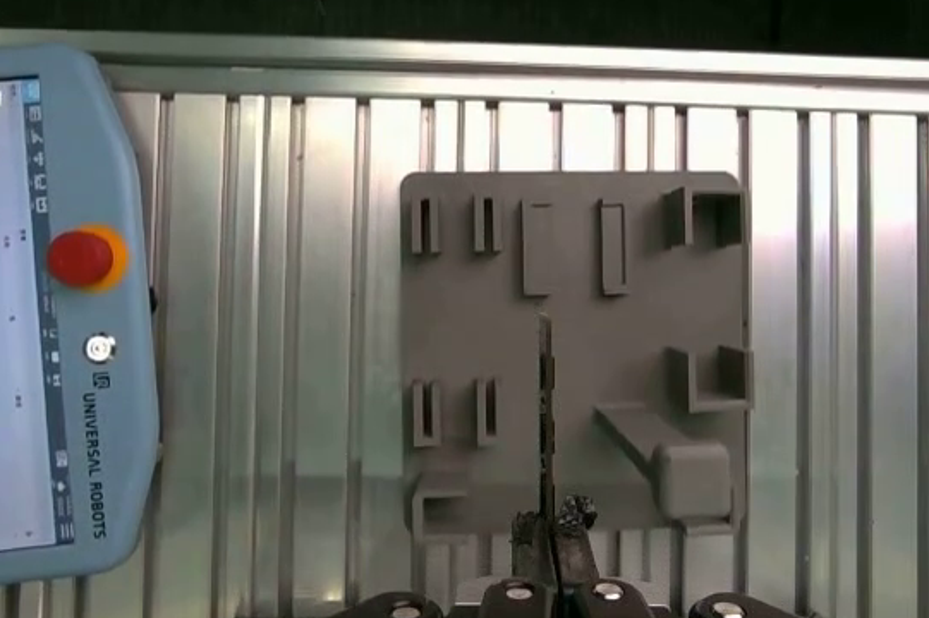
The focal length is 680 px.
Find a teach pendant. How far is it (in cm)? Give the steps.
Location: (36, 335)
Opposite edges: (58, 43), (58, 577)
Span in the image = 577 - 43 = 534 px
Physical span ≈ 29.4 cm
Depth = focal length × physical span / span in the image = 680 × 29.4 / 534 = 37.4 cm
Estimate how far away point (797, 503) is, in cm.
42.0
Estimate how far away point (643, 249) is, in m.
0.41
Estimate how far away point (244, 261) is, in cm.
40.7
